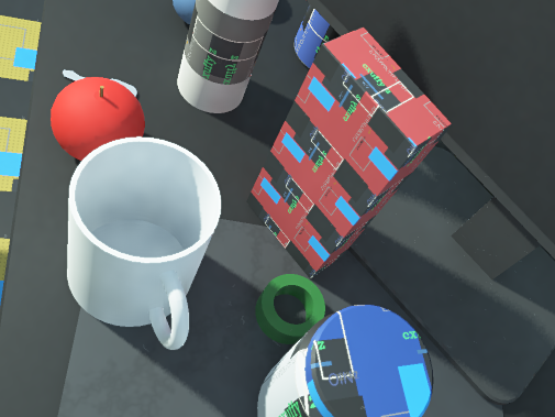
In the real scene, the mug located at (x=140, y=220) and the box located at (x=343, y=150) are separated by 17.7 centimetres, point to point.
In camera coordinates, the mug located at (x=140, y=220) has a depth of 49.0 centimetres.
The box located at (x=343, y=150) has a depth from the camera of 40.2 centimetres.
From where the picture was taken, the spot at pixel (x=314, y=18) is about 58.6 centimetres away.
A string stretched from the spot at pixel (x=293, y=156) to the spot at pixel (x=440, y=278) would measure 18.6 centimetres.
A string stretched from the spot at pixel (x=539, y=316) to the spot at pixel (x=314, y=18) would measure 34.7 centimetres.
